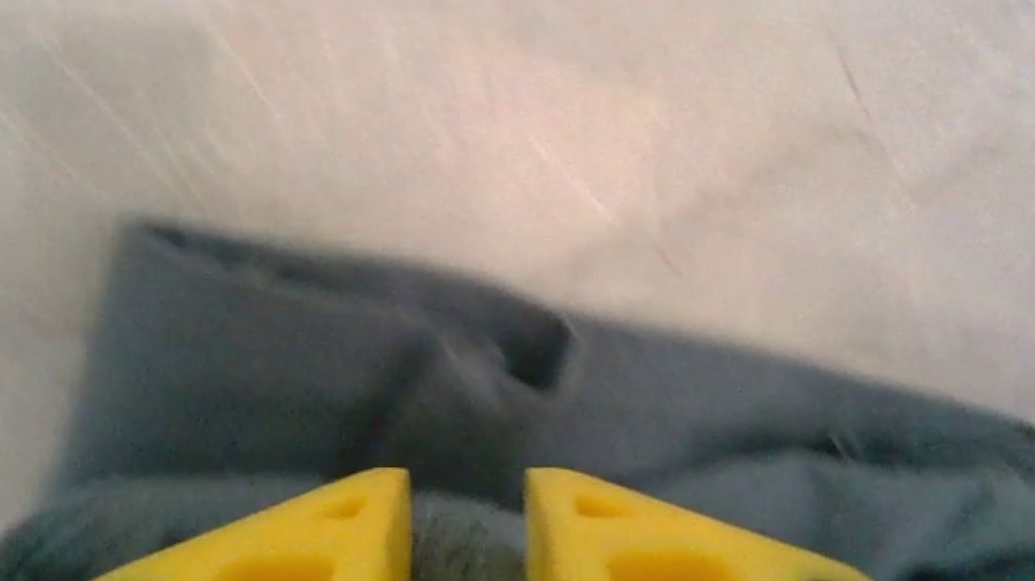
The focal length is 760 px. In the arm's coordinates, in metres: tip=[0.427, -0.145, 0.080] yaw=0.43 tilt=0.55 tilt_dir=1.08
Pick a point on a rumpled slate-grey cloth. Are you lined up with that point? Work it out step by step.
Rumpled slate-grey cloth: pixel (301, 337)
Where the gripper would land: (363, 404)
Gap right in the picture ~ -0.009 m
Gap up in the picture ~ 0.013 m
Picture right, in the arm's axes = (cos(yaw), sin(yaw)) = (cos(0.43), sin(0.43)) = (0.909, 0.417)
Picture up, in the arm's axes = (-sin(yaw), cos(yaw)) = (-0.417, 0.909)
Move = gap right * picture right + gap up * picture up = -0.009 * (0.909, 0.417) + 0.013 * (-0.417, 0.909) = (-0.014, 0.008) m
Goal = tip + move = (0.427, -0.145) + (-0.014, 0.008) = (0.413, -0.137) m
Distance to move = sqrt((-0.014)**2 + 0.008**2) = 0.016 m
Lined up (within 0.02 m)? 0.016 < 0.02, so yes
